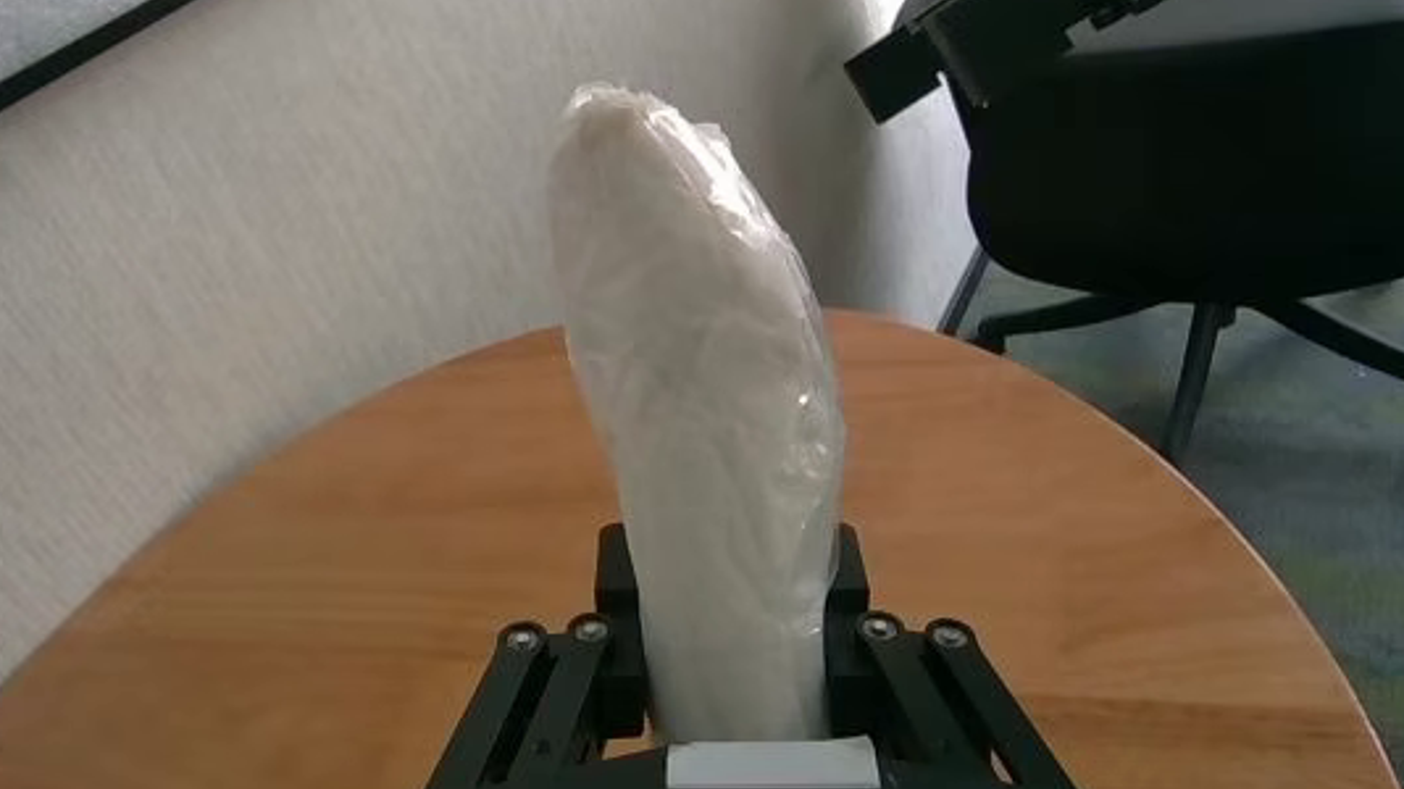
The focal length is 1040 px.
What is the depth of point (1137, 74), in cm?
108.5
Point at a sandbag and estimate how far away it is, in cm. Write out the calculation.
Location: (703, 416)
Endpoints: (599, 437), (837, 380)
Size in pixels = sqrt((837 - 599)^2 + (437 - 380)^2) = 245 px
True size ≈ 3.7 cm
Depth = focal length * true size / size in pixels = 1040 * 3.7 / 245 = 15.7 cm
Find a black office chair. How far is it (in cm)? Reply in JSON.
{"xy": [1255, 164], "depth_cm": 97.8}
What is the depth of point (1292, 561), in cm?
116.4
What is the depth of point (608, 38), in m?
0.902
